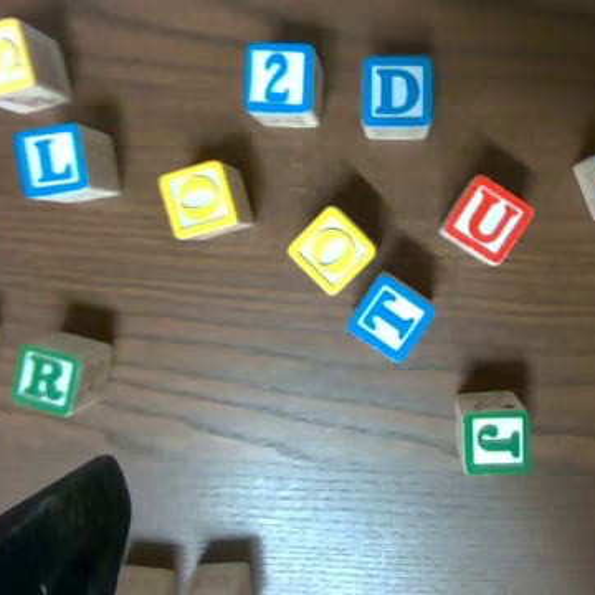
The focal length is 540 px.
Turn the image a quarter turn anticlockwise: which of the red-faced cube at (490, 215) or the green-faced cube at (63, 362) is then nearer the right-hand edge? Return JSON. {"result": "the green-faced cube"}
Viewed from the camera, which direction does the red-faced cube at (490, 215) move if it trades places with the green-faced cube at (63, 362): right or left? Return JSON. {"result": "left"}
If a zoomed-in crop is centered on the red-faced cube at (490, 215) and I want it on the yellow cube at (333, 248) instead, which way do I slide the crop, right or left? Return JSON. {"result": "left"}
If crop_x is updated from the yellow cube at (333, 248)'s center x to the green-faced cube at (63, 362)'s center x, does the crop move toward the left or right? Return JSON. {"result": "left"}
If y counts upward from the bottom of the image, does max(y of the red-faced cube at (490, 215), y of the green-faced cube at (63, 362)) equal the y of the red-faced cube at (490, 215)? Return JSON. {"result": "yes"}
